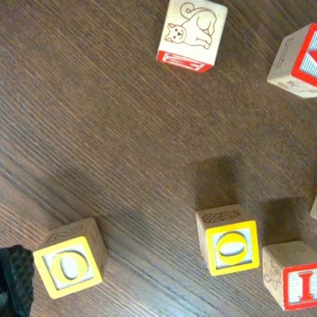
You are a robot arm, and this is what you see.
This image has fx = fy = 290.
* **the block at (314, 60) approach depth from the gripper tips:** 9.6 centimetres.
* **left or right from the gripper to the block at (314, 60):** Right.
